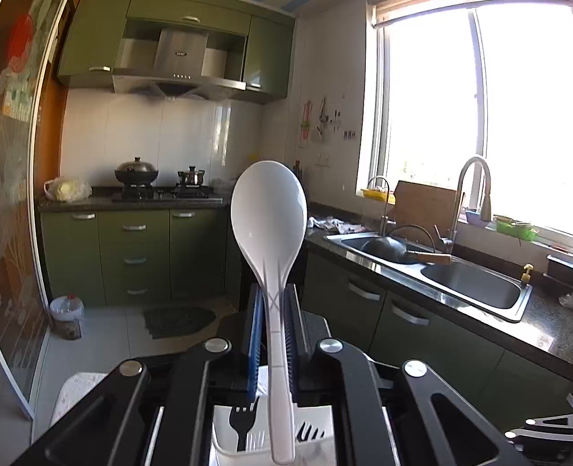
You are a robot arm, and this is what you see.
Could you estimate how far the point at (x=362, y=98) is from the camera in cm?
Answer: 149.4 centimetres.
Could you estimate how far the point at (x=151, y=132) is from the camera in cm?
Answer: 188.0 centimetres.
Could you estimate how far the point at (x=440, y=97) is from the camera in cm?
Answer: 118.4 centimetres.
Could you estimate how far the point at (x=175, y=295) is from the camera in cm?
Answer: 179.8 centimetres.
